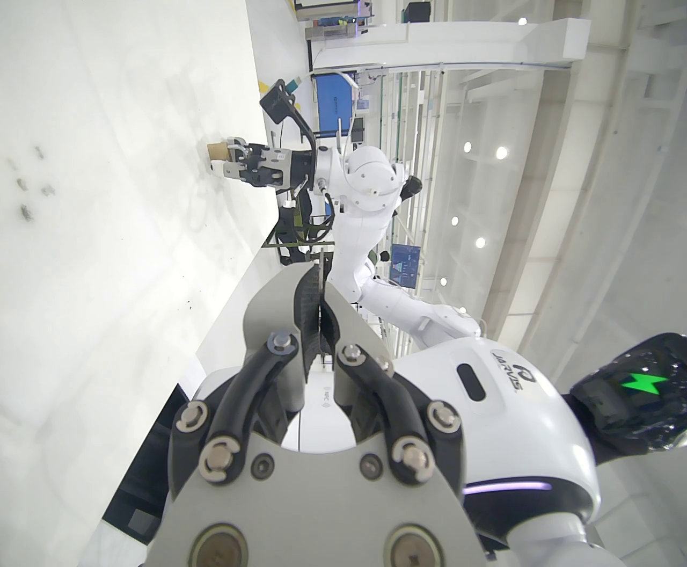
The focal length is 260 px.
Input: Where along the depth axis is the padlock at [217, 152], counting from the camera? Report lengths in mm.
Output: The camera is 405 millimetres from the padlock at [217, 152].
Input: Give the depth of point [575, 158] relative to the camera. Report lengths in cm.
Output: Point [575, 158] sits about 292.2 centimetres away.
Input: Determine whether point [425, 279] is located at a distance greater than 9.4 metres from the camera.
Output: No
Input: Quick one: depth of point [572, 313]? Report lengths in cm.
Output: I'd say 348.5 centimetres.
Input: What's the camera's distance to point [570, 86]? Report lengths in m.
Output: Roughly 2.754 metres.
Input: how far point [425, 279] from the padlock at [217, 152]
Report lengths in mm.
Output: roughly 6299 millimetres
